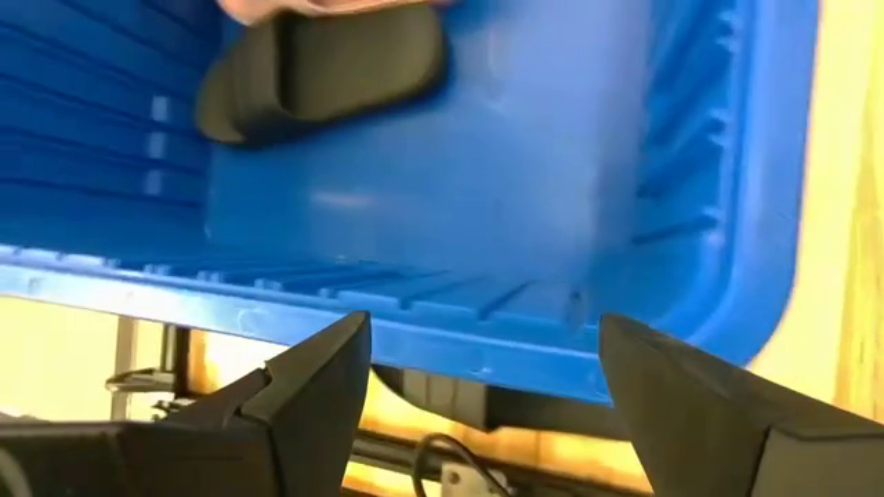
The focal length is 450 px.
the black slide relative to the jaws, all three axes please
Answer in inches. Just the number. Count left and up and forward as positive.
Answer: (5.0, 2.8, 12.5)
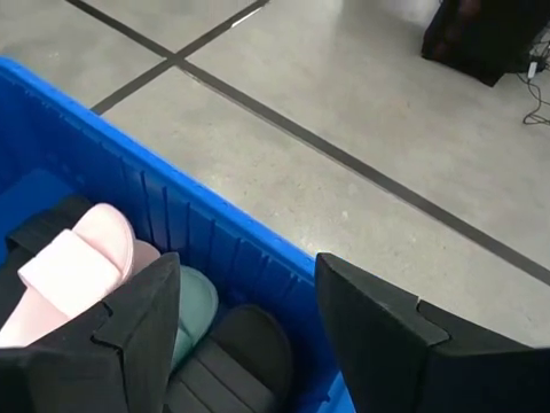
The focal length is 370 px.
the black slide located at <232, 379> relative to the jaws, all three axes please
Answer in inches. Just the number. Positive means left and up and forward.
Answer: (0.1, -8.5, 6.7)
